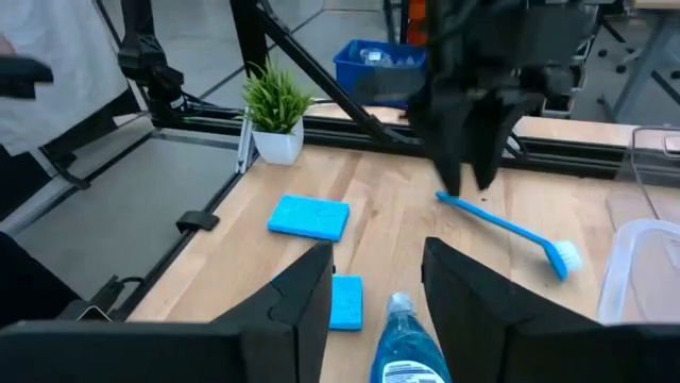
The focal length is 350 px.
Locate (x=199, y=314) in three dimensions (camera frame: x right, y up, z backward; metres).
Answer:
(-0.164, -0.138, -0.392)

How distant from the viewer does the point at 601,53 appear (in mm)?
3033

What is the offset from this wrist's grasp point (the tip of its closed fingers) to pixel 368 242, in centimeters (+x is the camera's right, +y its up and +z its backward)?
(2.4, -4.6, -35.1)

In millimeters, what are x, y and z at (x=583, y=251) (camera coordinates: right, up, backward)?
(306, -73, -430)

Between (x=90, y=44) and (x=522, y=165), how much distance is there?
2.53 m

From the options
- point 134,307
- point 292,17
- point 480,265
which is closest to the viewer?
point 480,265

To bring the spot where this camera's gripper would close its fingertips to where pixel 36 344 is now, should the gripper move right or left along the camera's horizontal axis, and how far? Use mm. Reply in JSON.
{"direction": "left", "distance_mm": 42}

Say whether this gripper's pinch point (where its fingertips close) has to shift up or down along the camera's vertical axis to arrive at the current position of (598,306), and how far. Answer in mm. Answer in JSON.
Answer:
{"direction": "down", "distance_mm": 54}

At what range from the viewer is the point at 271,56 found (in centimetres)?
56.7

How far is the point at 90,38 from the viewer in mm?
2070

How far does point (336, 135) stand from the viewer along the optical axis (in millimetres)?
638

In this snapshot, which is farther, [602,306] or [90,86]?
[90,86]

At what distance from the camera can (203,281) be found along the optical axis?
0.43m

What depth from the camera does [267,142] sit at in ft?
1.87

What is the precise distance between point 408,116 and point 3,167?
2.30m

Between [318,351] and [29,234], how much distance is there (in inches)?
89.24

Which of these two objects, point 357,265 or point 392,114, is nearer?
point 357,265

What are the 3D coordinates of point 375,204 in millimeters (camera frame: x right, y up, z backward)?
(50, -16, -516)

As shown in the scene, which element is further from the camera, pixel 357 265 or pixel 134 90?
pixel 134 90

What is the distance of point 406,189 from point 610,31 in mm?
4231

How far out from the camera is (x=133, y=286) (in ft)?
1.36

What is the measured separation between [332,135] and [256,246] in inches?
10.52

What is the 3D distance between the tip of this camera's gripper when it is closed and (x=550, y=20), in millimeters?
187

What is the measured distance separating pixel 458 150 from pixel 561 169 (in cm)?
38.3

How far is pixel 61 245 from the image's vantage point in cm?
164.2

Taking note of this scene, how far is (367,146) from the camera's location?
24.42 inches

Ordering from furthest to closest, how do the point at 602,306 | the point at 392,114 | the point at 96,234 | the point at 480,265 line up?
1. the point at 96,234
2. the point at 392,114
3. the point at 602,306
4. the point at 480,265
